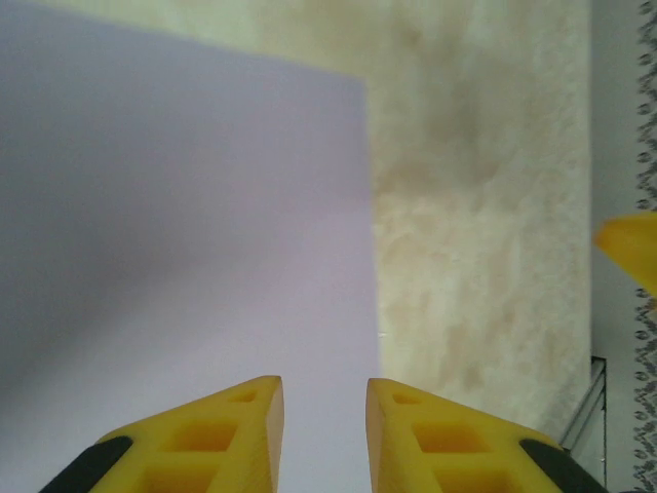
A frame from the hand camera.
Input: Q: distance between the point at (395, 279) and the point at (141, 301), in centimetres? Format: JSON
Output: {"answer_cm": 13}
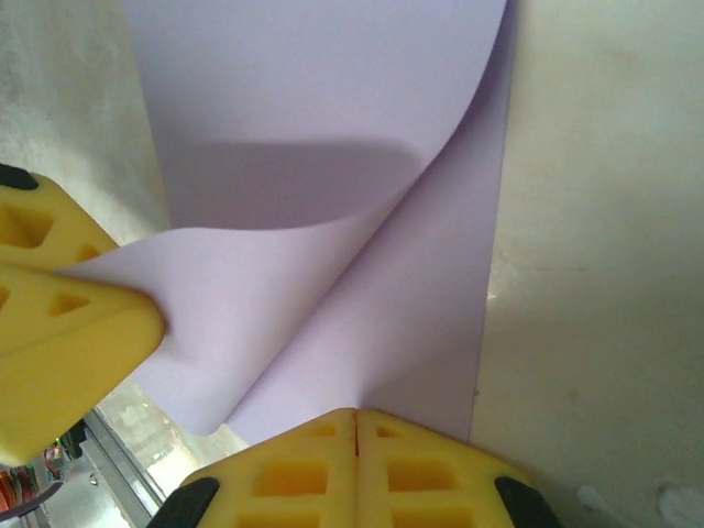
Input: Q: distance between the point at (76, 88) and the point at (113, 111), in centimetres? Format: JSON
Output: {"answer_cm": 3}
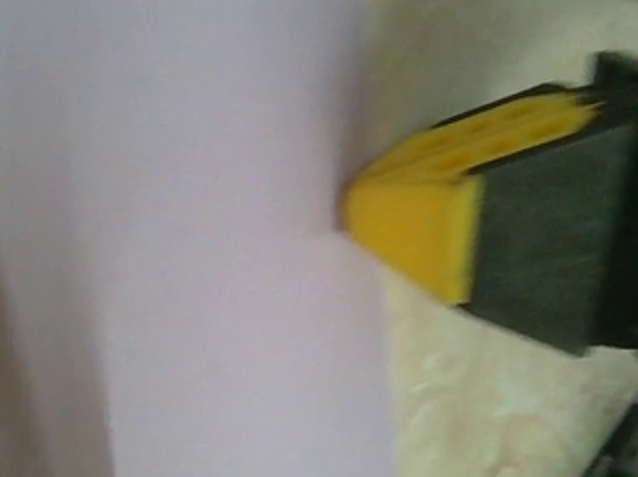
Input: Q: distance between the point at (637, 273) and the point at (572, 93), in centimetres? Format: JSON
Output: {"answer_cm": 5}
